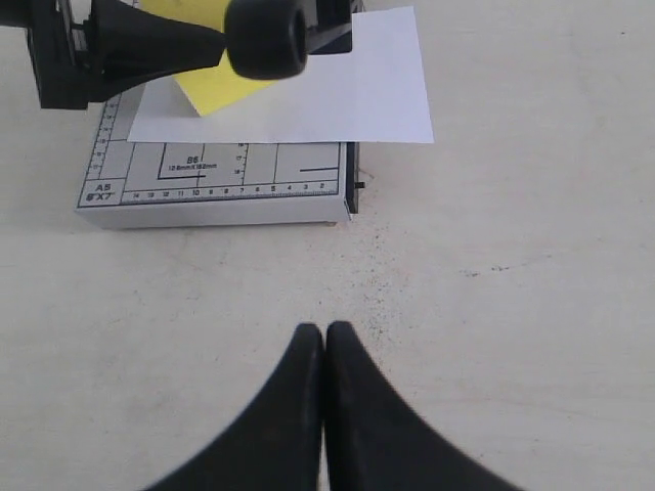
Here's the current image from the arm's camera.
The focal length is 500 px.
The actual distance between the point at (211,408) and the point at (583,412) is close to 198 mm.
As the crow flies, the point at (266,319) to the point at (245,130) is 121 mm.
Between the point at (583,412) and the point at (266,319), the more distant from the lens is the point at (266,319).
The z-distance from the camera to the point at (218,15) is 287 mm.
The picture puts the point at (504,164) at a depth of 319 mm.
Between the point at (211,408) and the point at (536,80), the more distant from the lens is the point at (536,80).
In camera coordinates, the point at (245,130) has a depth of 324 mm.
